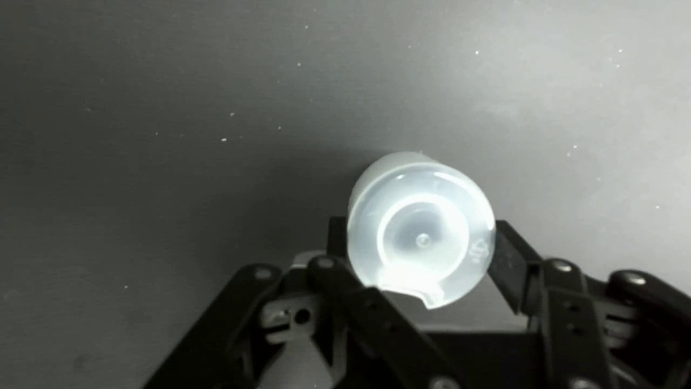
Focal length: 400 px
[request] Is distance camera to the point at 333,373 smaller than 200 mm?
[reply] yes
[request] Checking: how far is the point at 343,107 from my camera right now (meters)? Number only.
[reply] 0.196
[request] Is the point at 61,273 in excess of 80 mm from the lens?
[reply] yes
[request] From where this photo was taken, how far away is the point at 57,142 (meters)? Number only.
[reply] 0.198
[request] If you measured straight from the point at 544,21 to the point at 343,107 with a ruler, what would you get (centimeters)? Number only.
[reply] 10.5
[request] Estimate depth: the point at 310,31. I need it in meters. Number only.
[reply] 0.190
